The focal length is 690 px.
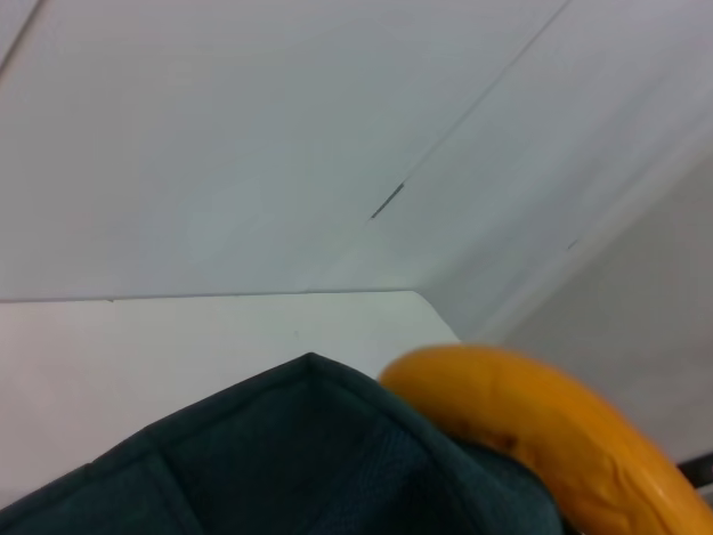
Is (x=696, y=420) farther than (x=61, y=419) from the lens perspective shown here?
Yes

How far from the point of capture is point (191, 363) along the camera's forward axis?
486 millimetres

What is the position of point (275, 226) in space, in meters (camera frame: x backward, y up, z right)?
(-0.531, 0.032, -0.062)

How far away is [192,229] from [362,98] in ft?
0.472

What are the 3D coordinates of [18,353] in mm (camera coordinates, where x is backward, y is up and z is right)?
(-390, -48, -188)

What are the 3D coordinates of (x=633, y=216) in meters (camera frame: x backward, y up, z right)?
(-1.403, 0.103, 0.553)

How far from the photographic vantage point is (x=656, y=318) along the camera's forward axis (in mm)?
1448

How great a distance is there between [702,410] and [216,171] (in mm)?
1330

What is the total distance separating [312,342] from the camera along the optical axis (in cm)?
61.9

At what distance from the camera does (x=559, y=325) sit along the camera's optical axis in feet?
5.045

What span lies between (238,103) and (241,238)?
5.65 inches

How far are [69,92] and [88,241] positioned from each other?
116mm

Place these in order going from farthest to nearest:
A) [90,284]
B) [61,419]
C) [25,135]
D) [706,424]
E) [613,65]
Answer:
[706,424] > [613,65] > [90,284] > [61,419] > [25,135]

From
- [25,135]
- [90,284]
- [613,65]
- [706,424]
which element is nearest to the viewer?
[25,135]

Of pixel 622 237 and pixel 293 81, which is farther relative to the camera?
pixel 622 237

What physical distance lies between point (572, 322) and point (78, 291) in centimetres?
126.3

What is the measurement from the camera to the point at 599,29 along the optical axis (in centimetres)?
60.1

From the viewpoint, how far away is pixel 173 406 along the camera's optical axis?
443mm

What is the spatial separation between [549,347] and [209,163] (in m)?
1.266

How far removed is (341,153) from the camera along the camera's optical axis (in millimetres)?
503

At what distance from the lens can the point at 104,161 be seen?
0.366m

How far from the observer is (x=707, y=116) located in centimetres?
109.5

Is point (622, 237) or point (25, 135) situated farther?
point (622, 237)
